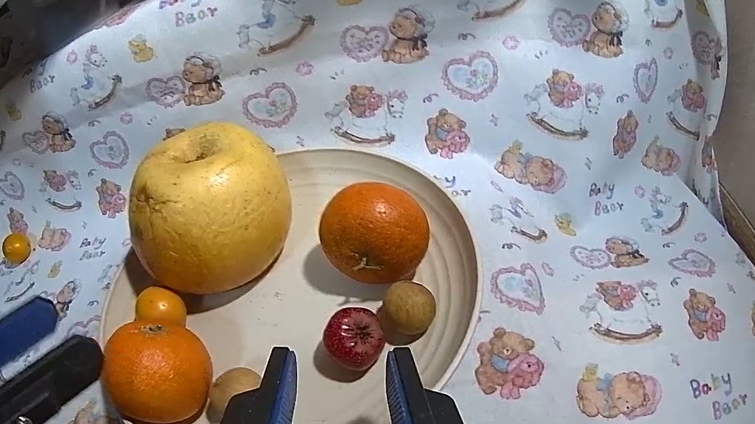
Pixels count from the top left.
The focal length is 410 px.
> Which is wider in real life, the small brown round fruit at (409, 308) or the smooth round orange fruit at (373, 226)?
The smooth round orange fruit.
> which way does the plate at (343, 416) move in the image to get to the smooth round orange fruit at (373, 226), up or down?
Up.
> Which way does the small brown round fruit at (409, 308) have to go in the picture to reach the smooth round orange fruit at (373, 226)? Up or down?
Up.
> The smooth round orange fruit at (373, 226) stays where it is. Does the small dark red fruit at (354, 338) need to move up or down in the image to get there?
Up.
